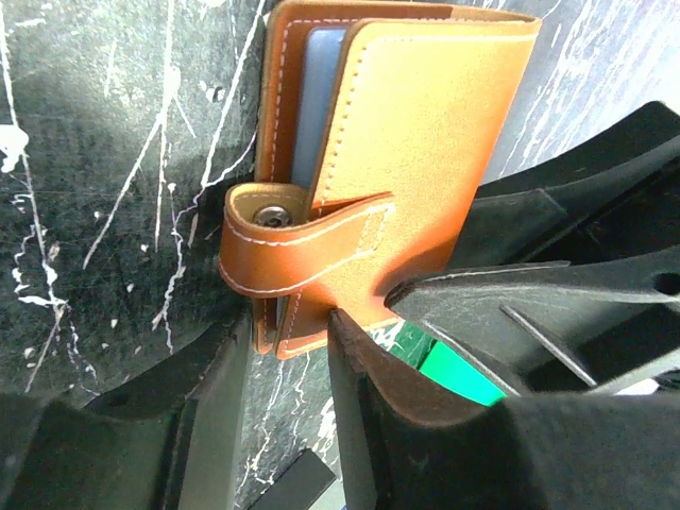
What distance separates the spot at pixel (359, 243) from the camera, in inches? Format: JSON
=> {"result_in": 5.0}
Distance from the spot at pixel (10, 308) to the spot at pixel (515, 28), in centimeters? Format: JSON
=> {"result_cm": 12.7}
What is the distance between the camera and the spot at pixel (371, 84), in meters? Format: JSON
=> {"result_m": 0.096}
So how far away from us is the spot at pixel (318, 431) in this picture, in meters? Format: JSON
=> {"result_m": 0.284}
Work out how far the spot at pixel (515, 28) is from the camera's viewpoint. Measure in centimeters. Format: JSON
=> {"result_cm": 11.1}
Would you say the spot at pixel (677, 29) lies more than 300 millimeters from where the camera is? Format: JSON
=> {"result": true}
